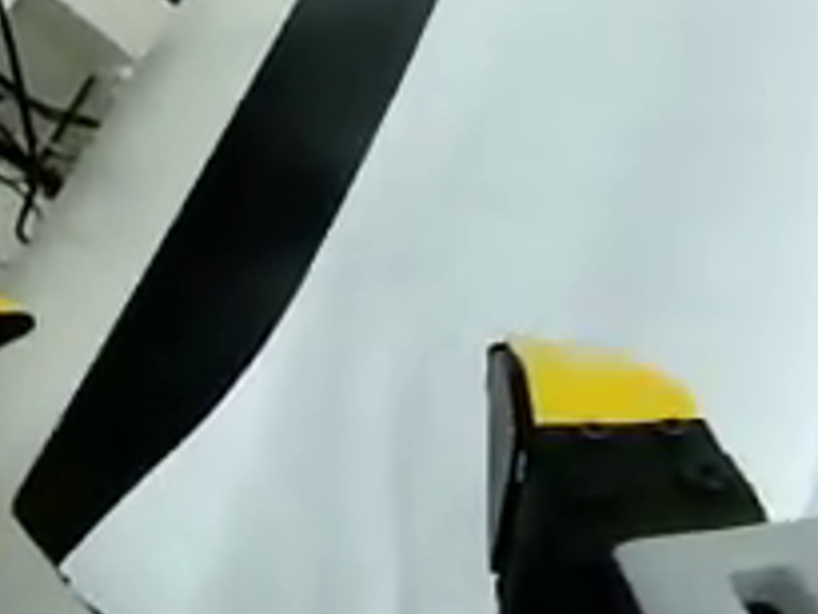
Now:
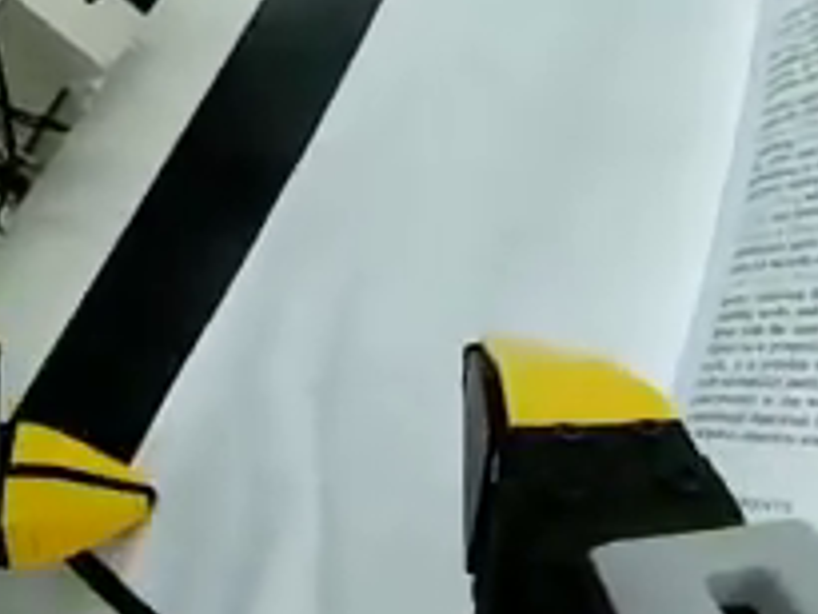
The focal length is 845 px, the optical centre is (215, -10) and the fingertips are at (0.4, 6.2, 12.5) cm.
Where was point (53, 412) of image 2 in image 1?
[85, 448]
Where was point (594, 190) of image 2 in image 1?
[715, 218]
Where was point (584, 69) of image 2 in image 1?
[691, 72]
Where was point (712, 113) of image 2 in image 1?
out of view
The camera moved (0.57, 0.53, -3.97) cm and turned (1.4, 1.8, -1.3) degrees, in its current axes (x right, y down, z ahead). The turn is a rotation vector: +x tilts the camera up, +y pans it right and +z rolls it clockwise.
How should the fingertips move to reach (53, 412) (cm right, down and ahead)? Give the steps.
Same point in image 1: (85, 448)
Lens distortion: too large to triangulate
Depth by eye ≈ 32.2 cm
Right of the camera ≈ -6.9 cm
Down from the camera ≈ 18.0 cm
Offset = (right, down, depth) - fingertips = (-6.9, 18.0, 32.2) - (0.4, 6.2, 12.5) = (-7.3, 11.8, 19.7) cm
Between the fingers? no
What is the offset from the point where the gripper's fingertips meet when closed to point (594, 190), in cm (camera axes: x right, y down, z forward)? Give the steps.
Same point in image 1: (715, 218)
Lens distortion: too large to triangulate
Depth by eye ≈ 19.6 cm
Right of the camera ≈ 9.7 cm
Down from the camera ≈ 5.1 cm
Offset = (right, down, depth) - fingertips = (9.7, 5.1, 19.6) - (0.4, 6.2, 12.5) = (9.3, -1.1, 7.1) cm
Between the fingers? no
